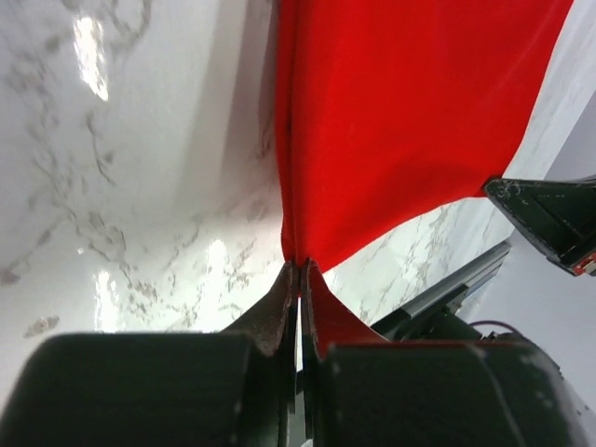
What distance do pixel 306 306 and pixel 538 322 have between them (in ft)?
2.56

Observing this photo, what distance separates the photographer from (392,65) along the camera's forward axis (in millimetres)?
165

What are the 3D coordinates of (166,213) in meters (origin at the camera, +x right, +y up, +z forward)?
(-0.052, 0.004, 0.138)

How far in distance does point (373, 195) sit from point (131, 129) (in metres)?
0.13

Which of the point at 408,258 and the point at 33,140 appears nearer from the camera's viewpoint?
the point at 33,140

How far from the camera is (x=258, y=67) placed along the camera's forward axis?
0.13 meters

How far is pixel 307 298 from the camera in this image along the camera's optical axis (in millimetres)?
103

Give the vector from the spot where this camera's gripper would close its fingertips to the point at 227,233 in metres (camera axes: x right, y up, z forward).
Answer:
(-0.033, 0.015, 0.016)

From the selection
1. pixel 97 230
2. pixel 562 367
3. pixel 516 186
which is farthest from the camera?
pixel 562 367

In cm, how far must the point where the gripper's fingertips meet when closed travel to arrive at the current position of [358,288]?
16.0

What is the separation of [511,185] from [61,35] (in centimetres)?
30.7

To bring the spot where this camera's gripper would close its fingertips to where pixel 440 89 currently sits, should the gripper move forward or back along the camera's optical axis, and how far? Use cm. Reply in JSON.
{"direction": "forward", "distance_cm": 5.4}

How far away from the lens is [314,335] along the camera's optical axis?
0.08 m

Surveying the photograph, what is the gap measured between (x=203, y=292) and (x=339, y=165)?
8.8cm

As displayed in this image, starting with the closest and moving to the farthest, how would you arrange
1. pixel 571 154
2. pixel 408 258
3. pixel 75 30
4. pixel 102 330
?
1. pixel 75 30
2. pixel 102 330
3. pixel 408 258
4. pixel 571 154

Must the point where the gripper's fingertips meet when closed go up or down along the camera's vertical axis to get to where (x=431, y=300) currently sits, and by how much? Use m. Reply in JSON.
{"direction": "down", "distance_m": 0.080}

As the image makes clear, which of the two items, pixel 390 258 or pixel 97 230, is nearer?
pixel 97 230

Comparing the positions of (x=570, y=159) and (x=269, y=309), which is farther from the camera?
(x=570, y=159)

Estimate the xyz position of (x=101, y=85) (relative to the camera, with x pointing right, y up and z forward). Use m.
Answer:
(-0.057, 0.040, 0.102)

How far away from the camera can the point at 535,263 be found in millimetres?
693

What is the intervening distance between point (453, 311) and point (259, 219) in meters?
0.49

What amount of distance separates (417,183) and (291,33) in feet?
0.44

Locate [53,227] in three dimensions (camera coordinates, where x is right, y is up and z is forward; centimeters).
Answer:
(-7.8, -0.1, 11.3)

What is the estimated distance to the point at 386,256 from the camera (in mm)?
306

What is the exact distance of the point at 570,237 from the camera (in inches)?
11.19

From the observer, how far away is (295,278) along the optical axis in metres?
0.12

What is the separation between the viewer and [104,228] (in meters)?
0.12
